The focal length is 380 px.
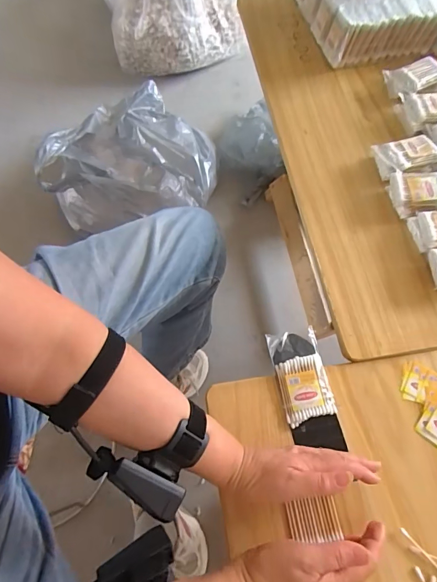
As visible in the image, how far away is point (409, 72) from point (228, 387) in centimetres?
61.6

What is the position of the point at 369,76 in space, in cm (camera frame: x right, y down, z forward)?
(27.8, -39.8, 69.1)

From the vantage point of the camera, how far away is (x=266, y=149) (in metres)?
1.130

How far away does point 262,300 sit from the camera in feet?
3.371

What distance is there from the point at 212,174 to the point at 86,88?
74.4 cm

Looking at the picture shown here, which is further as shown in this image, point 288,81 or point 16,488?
point 288,81

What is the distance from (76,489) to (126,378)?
27.70 inches

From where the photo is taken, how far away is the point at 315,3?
0.737 meters

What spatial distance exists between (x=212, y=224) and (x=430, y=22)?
21.09 inches

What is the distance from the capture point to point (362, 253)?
0.559m

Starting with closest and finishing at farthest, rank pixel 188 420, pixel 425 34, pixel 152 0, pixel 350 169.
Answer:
1. pixel 188 420
2. pixel 350 169
3. pixel 425 34
4. pixel 152 0

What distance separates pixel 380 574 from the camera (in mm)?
407

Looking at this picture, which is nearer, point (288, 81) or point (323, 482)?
point (323, 482)

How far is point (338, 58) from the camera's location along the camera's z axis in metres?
0.663

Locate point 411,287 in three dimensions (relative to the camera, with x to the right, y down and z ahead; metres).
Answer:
(0.271, -0.006, 0.532)

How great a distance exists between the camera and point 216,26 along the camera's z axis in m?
1.315

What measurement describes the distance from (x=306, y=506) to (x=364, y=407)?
13.5 centimetres

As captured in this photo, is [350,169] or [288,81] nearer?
[350,169]

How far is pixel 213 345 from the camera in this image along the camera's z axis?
100.2cm

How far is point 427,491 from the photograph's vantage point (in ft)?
1.431

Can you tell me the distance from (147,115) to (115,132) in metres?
0.138

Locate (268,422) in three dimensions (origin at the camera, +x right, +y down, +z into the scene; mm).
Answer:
(60, 159, 462)

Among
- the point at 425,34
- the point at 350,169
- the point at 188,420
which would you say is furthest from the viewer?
the point at 425,34
